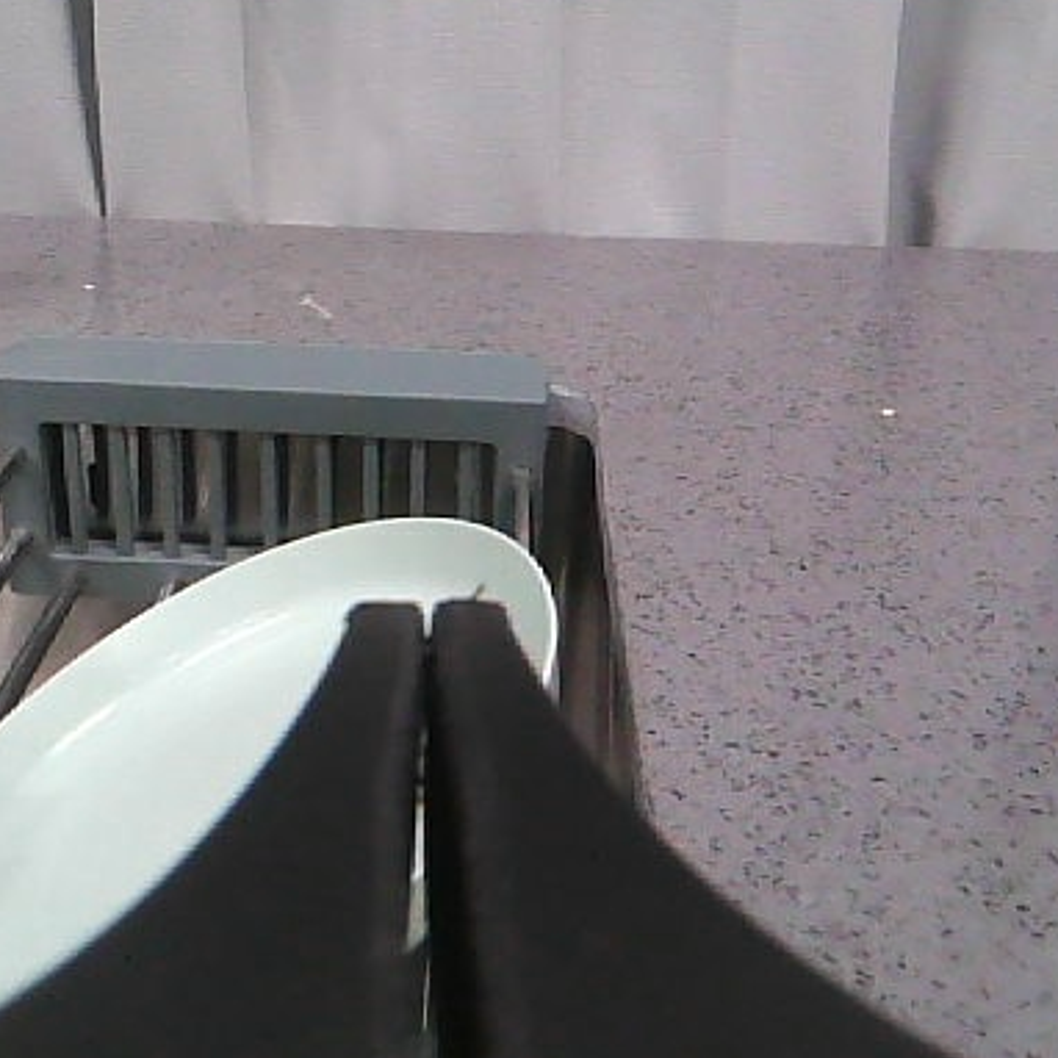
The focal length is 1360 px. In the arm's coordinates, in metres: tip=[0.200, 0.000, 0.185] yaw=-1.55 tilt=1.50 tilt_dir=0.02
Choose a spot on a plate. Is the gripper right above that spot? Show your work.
Plate: pixel (95, 787)
Where the gripper would land: below the picture
Gap right in the picture: about -0.083 m
Gap up in the picture: about 0.184 m
Picture right, in the arm's axes = (cos(yaw), sin(yaw)) = (cos(-1.55), sin(-1.55)) = (0.021, -1.000)
Picture up, in the arm's axes = (-sin(yaw), cos(yaw)) = (1.000, 0.021)
Move = gap right * picture right + gap up * picture up = -0.083 * (0.021, -1.000) + 0.184 * (1.000, 0.021) = (0.182, 0.087) m
New position = tip + move = (0.200, 0.000) + (0.182, 0.087) = (0.382, 0.087) m
Distance to move = sqrt(0.182^2 + 0.087^2) = 0.202 m
Lined up (within 0.02 m)? 0.202 >= 0.02, so no
